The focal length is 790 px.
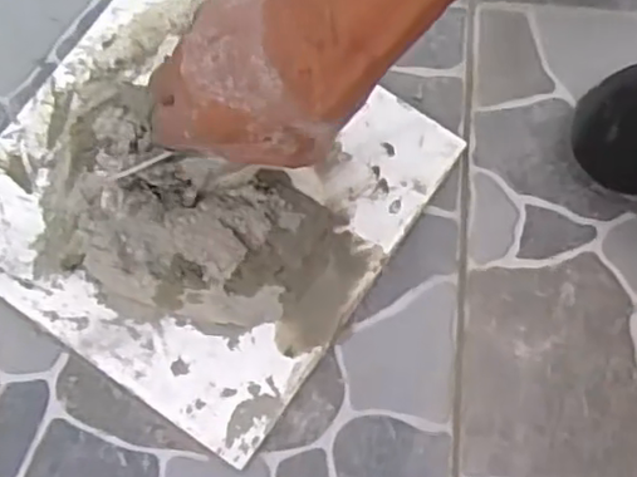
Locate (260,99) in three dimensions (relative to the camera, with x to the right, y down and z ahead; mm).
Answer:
(-24, -58, 333)

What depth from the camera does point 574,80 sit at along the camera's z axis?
1.691 ft

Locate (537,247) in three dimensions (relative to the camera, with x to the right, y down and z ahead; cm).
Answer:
(13.8, 0.6, 48.9)

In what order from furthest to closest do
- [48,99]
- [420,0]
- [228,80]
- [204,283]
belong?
[48,99] → [204,283] → [228,80] → [420,0]

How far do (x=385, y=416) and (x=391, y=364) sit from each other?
3.1cm

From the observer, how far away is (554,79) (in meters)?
0.517

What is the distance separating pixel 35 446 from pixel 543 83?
39.2 centimetres

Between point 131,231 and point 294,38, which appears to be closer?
point 294,38

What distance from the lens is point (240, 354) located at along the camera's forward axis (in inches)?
18.69

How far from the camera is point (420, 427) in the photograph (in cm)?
46.7

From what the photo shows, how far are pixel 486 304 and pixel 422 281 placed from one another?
4.2cm

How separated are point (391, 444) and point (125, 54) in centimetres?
30.4

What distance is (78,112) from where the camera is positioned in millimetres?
517

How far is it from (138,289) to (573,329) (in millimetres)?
266

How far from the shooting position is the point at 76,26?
0.541 metres

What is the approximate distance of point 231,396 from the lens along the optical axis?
468 mm

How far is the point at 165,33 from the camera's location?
0.529 metres

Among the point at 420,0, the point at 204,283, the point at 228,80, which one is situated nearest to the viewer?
the point at 420,0

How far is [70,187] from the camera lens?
48.0 centimetres

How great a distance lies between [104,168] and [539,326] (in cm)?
28.0

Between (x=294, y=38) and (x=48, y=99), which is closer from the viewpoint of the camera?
(x=294, y=38)

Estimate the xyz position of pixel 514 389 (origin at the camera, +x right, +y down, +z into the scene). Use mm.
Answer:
(119, 92, 467)

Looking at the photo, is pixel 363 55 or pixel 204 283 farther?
pixel 204 283
